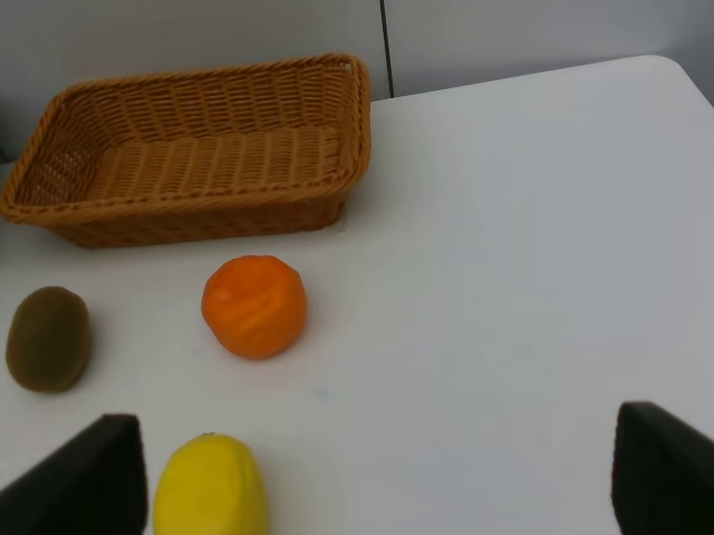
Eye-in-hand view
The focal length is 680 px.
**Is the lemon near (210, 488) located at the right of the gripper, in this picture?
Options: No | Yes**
No

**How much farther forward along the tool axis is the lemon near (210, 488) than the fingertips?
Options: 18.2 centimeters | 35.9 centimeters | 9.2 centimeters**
18.2 centimeters

